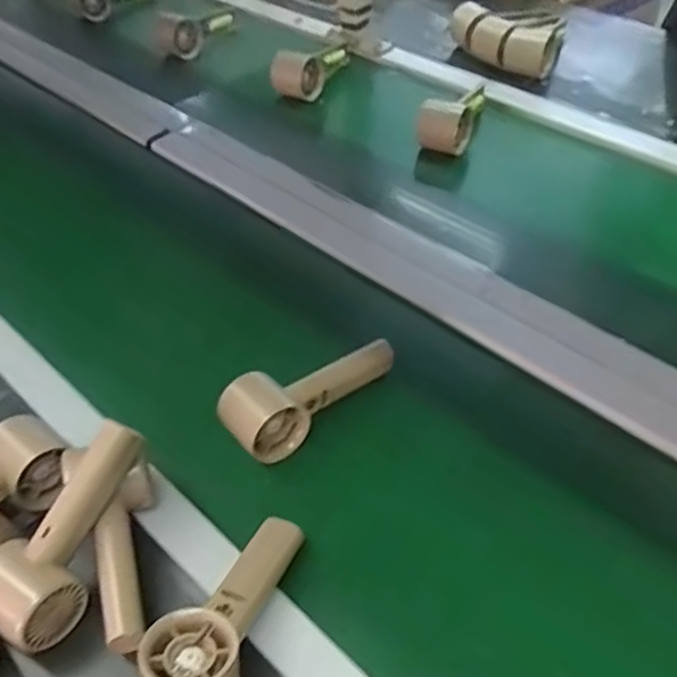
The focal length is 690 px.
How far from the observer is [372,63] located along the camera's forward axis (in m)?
1.180

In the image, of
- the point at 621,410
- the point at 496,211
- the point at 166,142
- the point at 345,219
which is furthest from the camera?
the point at 496,211

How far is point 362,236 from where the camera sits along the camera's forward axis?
843mm

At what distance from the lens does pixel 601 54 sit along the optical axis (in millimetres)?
1125

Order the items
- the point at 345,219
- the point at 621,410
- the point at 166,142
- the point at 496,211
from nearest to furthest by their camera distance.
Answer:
the point at 621,410, the point at 345,219, the point at 166,142, the point at 496,211

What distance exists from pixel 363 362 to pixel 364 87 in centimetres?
74.2

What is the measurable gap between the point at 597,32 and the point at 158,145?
2.414 feet

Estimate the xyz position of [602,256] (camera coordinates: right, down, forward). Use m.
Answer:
(0.438, -0.130, 1.156)

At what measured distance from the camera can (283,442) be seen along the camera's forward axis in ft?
1.869

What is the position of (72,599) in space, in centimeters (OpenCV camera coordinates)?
(-18.0, 17.7, 44.9)

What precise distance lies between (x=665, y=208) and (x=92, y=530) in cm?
97.5

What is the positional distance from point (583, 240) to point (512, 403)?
540mm

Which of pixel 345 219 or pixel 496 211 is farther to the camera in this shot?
pixel 496 211

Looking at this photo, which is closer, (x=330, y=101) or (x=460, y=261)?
(x=460, y=261)

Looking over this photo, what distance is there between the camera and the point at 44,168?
3.564 feet

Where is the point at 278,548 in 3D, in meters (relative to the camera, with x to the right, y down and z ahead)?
(-0.043, 0.154, 0.483)

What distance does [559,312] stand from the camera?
698mm

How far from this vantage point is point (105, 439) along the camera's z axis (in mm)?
471

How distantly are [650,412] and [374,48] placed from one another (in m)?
0.752

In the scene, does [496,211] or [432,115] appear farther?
[496,211]

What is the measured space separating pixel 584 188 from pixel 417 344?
503 mm

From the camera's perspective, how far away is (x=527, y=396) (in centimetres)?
71.1

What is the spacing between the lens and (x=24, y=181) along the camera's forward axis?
107.7 centimetres
